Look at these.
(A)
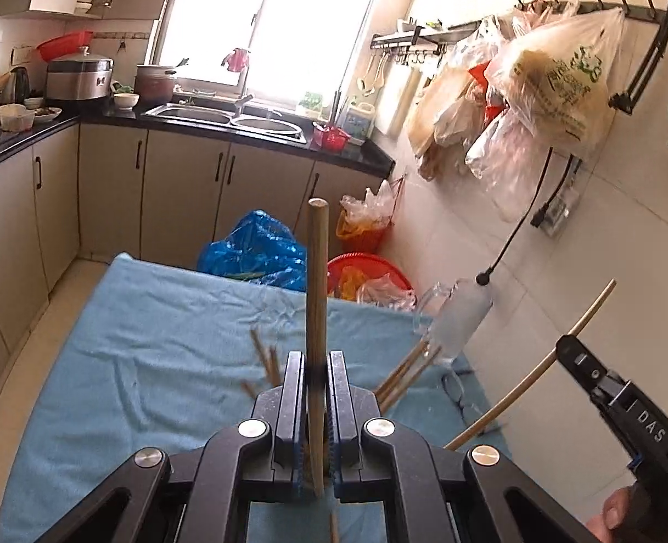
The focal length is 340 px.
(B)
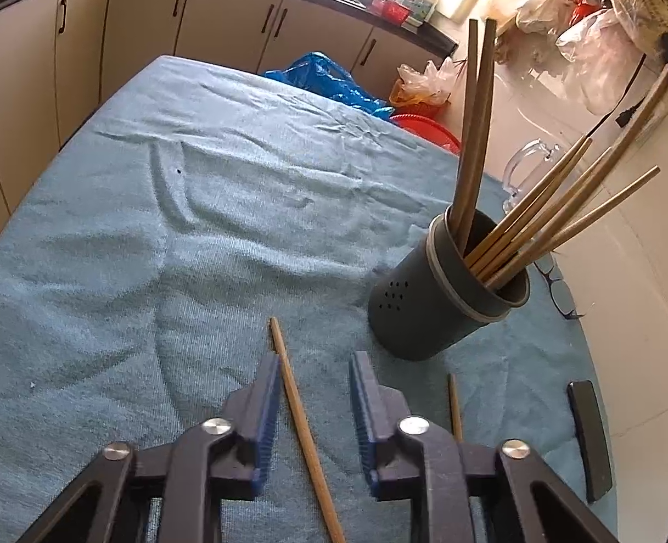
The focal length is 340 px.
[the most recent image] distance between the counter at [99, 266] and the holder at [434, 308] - 224 mm.
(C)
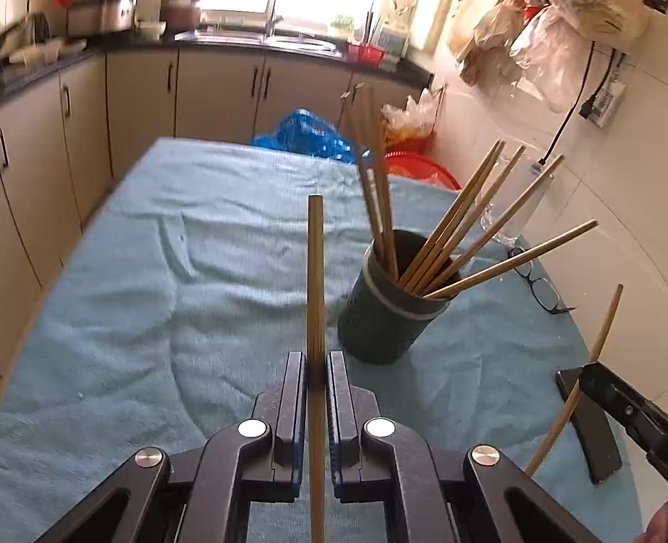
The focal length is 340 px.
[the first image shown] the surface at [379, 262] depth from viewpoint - 1078 mm.
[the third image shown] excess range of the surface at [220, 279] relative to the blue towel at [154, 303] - 45 mm.
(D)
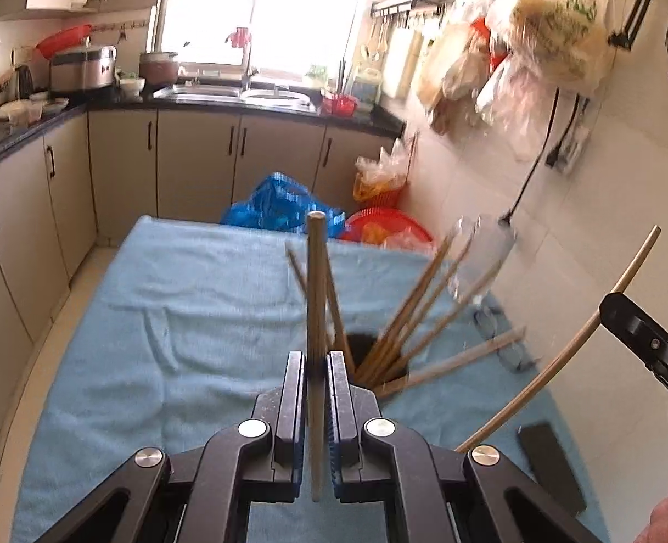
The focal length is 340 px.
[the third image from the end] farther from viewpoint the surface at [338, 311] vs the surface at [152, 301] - The surface at [338, 311].
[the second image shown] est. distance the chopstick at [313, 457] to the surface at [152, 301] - 139 mm.
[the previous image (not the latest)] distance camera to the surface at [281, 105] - 1312 mm.
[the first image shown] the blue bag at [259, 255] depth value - 933 mm.
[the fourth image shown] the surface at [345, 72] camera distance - 1652 mm.
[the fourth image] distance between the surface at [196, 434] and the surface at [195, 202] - 1373 mm.
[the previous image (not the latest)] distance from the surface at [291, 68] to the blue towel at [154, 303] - 1262 mm.
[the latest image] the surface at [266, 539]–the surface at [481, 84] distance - 1090 mm.
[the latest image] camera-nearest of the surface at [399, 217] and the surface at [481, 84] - The surface at [481, 84].
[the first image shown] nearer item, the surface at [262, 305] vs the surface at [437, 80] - The surface at [262, 305].
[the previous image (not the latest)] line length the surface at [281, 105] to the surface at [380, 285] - 1308 mm.
